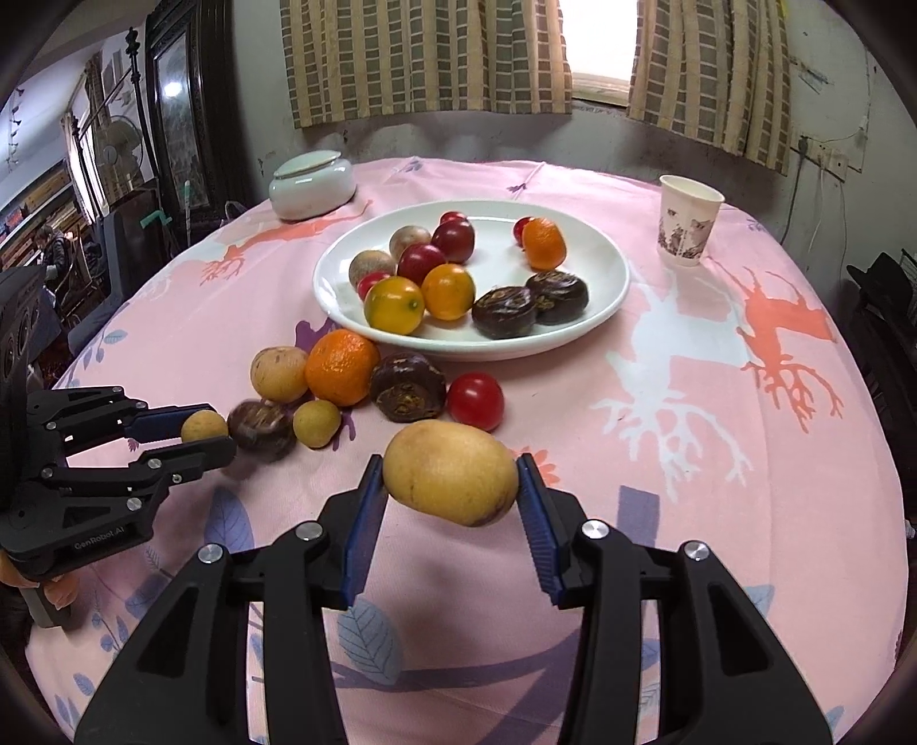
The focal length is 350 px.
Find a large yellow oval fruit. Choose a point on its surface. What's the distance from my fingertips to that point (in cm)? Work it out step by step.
Where the fingertips would meet: at (456, 471), depth ≈ 12.9 cm
Large yellow oval fruit: at (450, 473), depth ≈ 9.8 cm
Forward = object depth − fingertip depth = 9.8 − 12.9 = -3.1 cm
Right of the fingertips ≈ -0.2 cm
Down from the fingertips ≈ -0.8 cm
Distance = √(forward² + right² + down²) = √((-3.1)² + (-0.2)² + (-0.8)²) = 3.2 cm
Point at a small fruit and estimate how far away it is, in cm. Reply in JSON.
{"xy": [204, 426], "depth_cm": 15.2}
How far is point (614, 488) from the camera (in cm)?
16.0
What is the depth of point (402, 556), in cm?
14.7
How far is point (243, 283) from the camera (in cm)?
33.5
